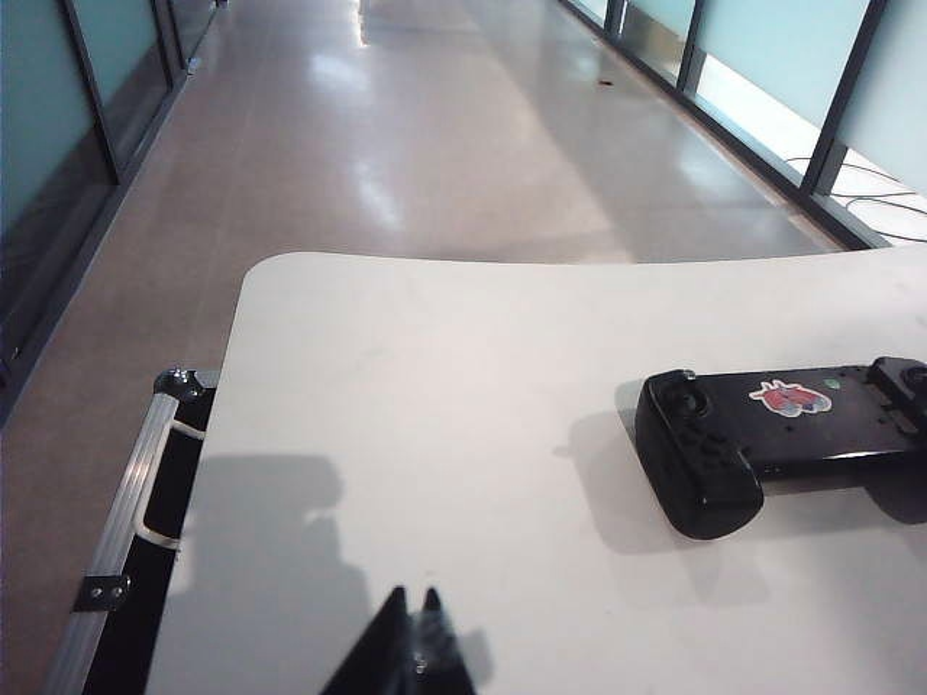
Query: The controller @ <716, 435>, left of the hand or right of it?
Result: Right.
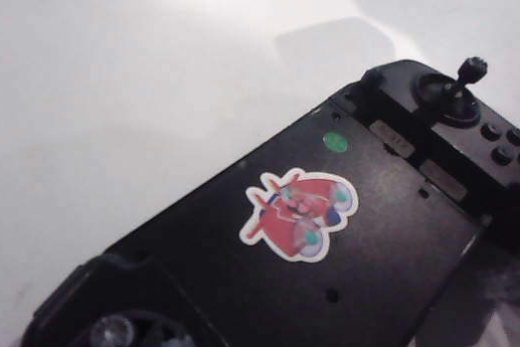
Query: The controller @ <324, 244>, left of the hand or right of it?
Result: Right.
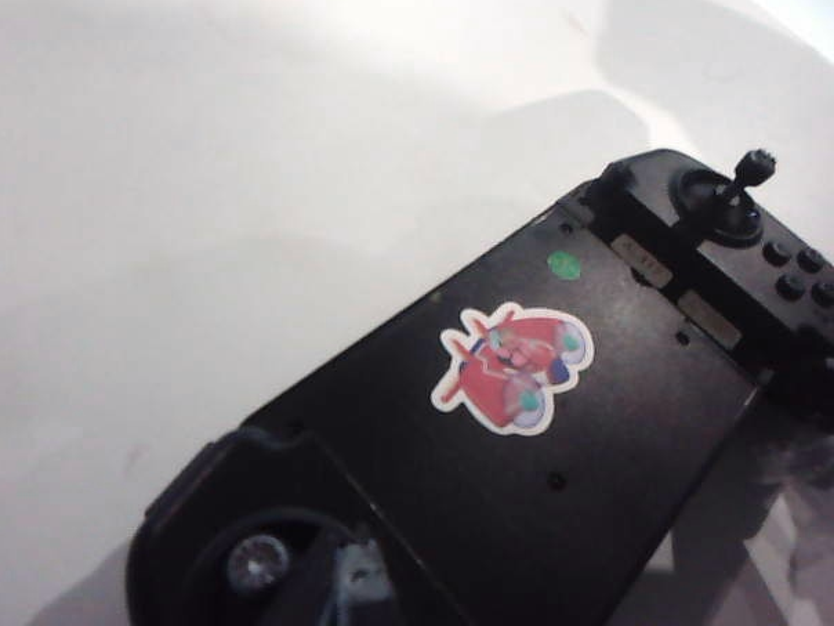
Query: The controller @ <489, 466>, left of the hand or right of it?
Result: Right.
